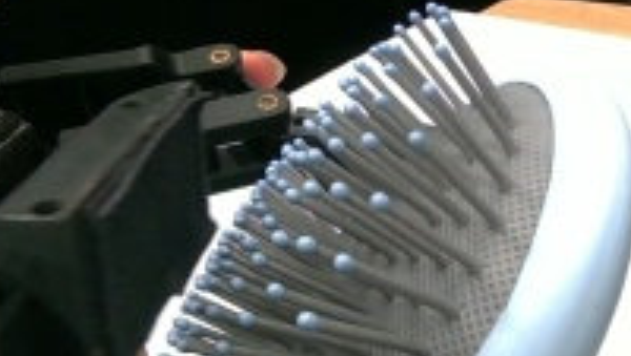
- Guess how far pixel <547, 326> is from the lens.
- 0.3 feet
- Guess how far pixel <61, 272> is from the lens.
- 0.2 feet
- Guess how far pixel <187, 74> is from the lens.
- 0.5 feet
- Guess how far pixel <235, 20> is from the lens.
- 4.3 feet
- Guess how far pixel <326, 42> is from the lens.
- 4.7 feet
